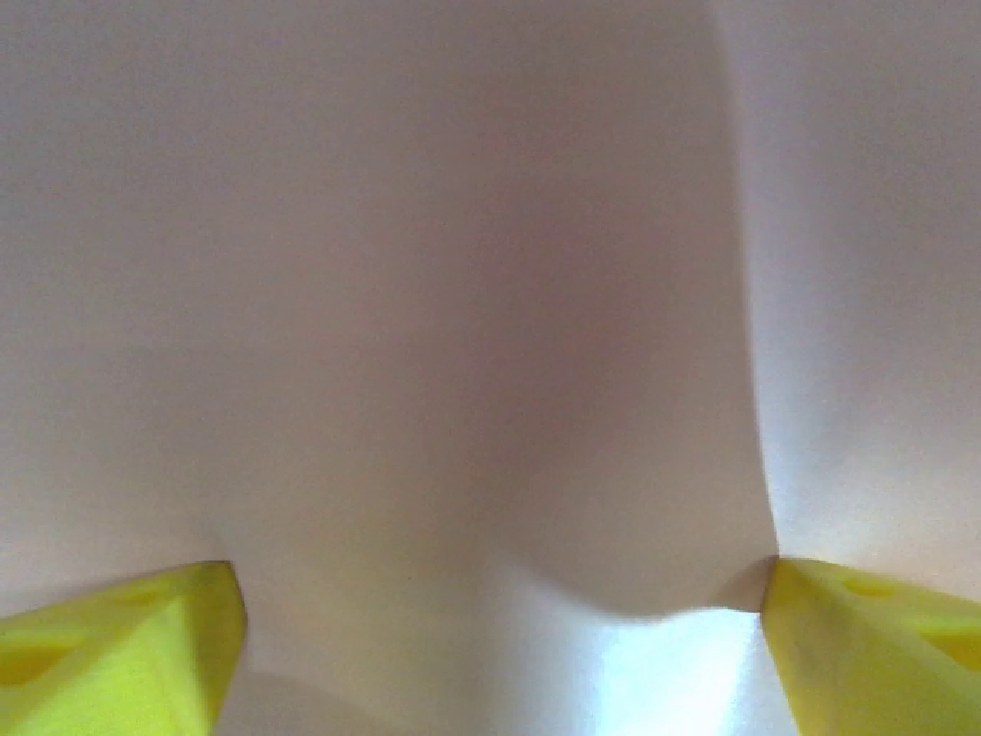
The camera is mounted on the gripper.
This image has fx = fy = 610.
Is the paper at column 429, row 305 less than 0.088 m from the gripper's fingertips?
Yes.

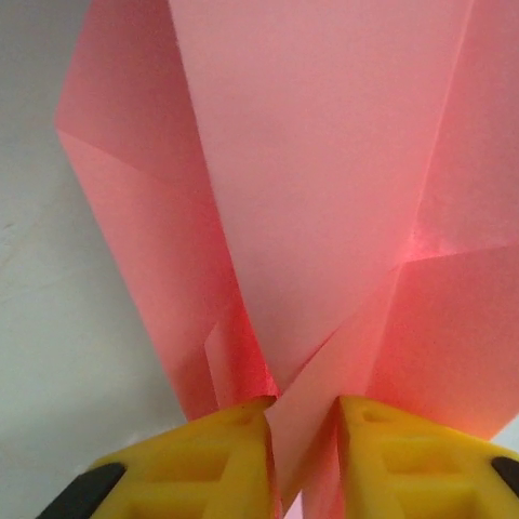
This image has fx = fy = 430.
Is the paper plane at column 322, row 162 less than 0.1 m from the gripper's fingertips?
Yes.

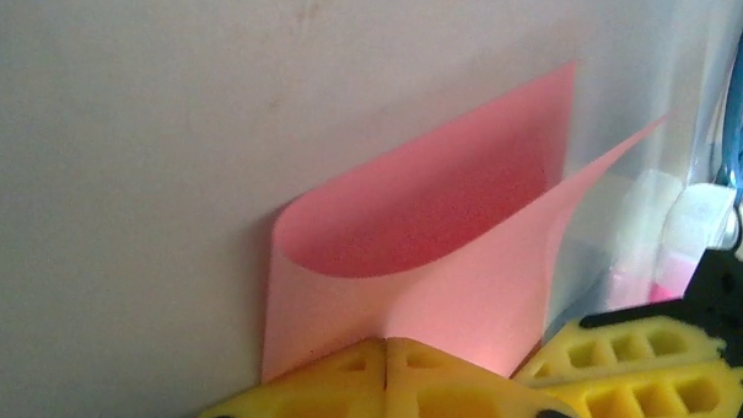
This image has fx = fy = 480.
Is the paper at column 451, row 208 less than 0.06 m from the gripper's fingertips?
Yes.

